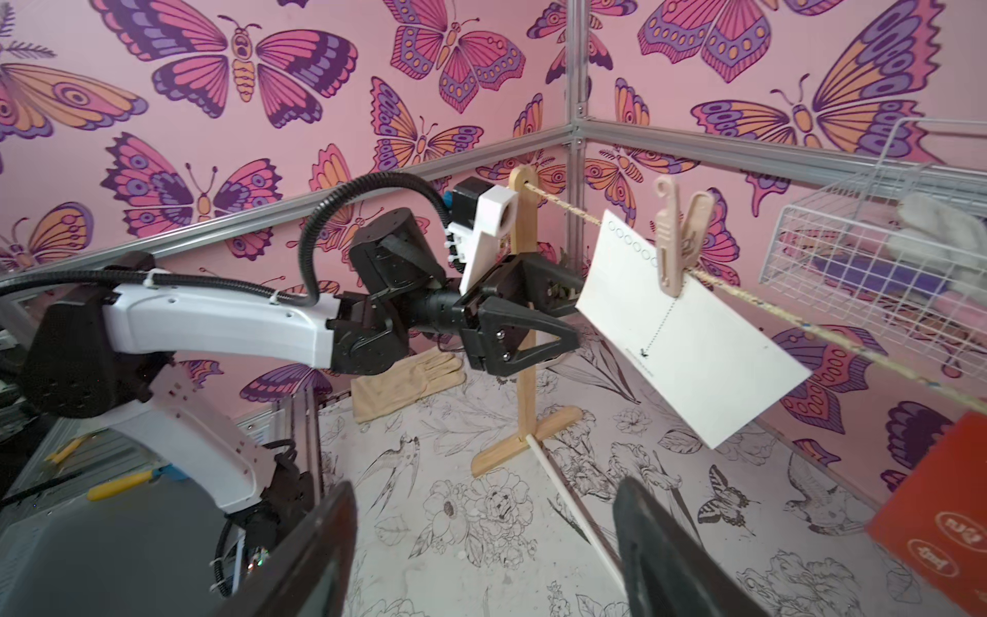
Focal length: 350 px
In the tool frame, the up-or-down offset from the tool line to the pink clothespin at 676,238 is 3.2 centimetres up.
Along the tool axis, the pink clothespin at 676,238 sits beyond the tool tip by 12.4 centimetres.
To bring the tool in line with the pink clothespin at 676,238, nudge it right.
